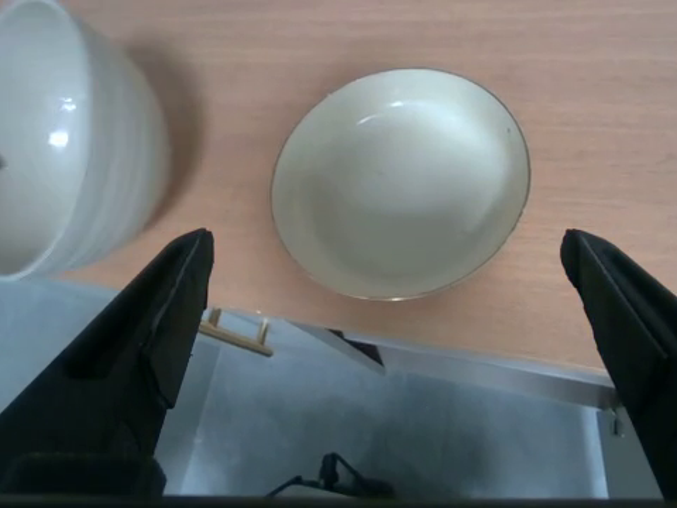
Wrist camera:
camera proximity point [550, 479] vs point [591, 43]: point [591, 43]
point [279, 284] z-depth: 29.3cm
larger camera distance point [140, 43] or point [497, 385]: point [497, 385]
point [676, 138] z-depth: 26.5cm
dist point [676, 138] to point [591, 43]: 9.4cm
